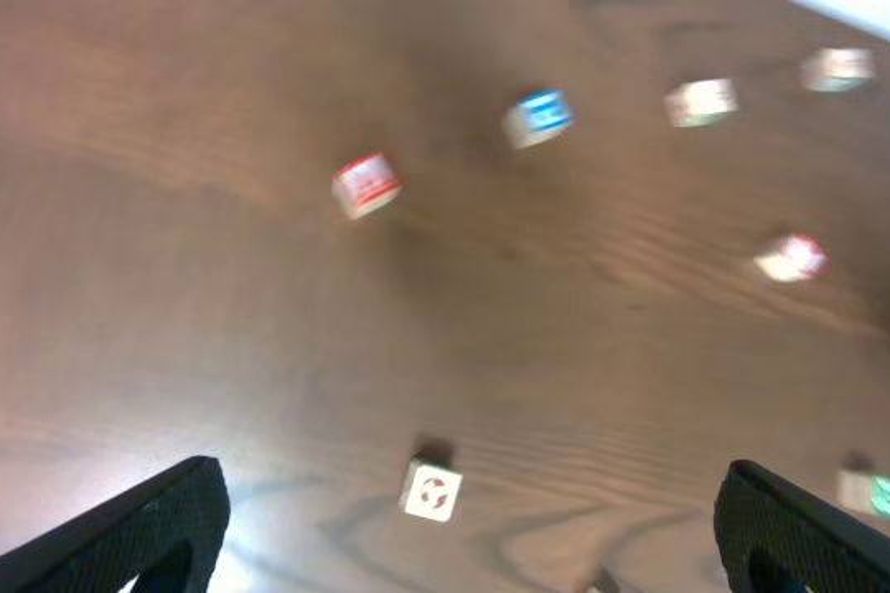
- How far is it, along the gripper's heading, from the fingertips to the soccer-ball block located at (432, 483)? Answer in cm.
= 19.5
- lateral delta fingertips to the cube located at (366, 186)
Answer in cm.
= left 7.0
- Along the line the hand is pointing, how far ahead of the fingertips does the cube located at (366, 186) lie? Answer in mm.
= 297
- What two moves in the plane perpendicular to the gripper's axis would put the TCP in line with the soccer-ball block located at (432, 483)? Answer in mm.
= left 23, then down 197
